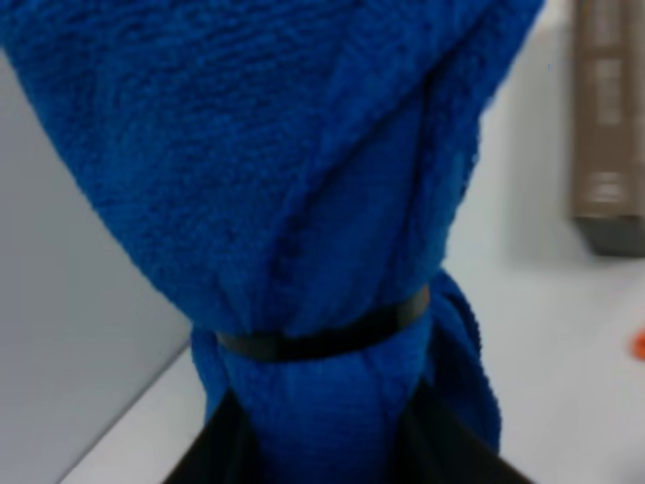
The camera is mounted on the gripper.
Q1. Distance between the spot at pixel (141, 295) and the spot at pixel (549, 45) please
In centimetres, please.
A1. about 31 centimetres

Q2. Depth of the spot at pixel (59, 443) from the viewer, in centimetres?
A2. about 46 centimetres

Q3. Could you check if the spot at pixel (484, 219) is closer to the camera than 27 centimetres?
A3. nope

